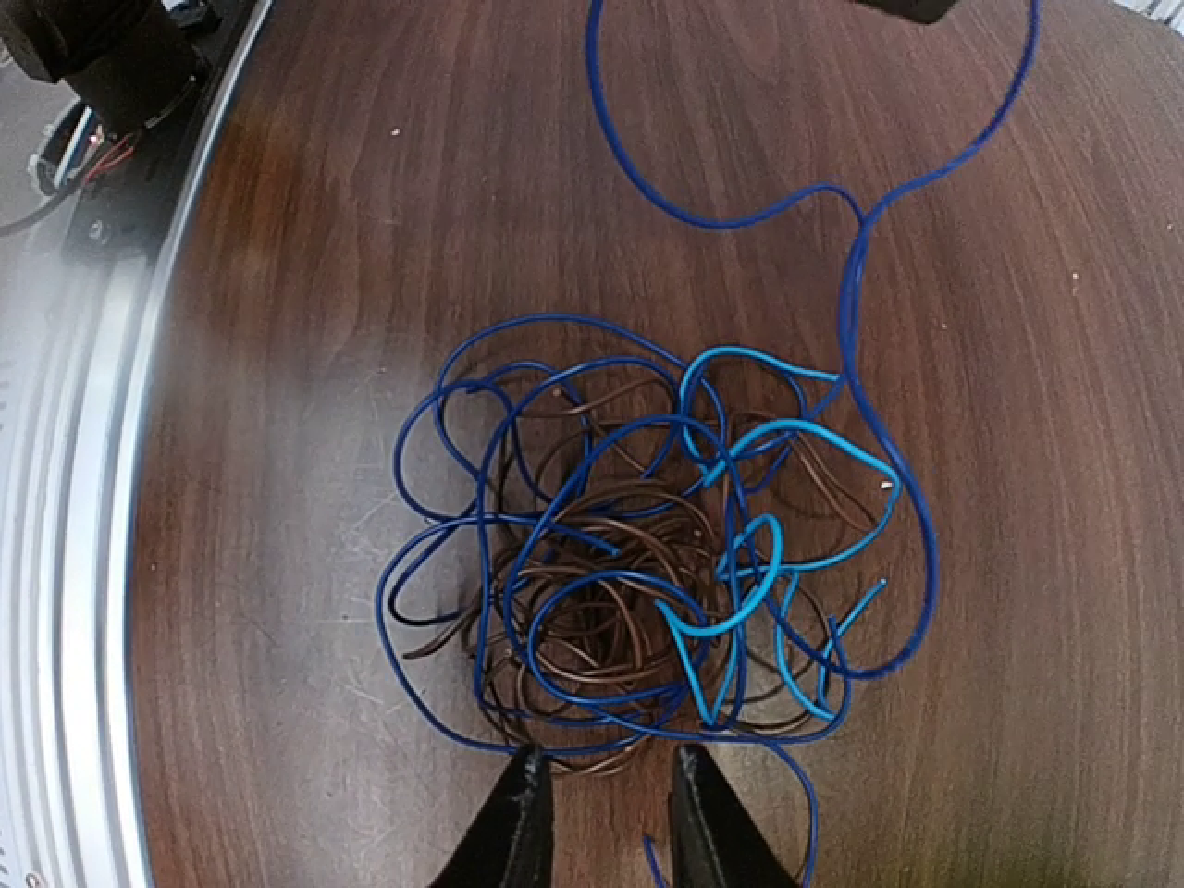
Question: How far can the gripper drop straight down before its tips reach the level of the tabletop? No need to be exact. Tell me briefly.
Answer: I'd estimate 10 centimetres.

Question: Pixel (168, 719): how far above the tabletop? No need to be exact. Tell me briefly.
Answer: It's 0 centimetres up.

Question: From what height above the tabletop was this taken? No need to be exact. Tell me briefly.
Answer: It's 20 centimetres up.

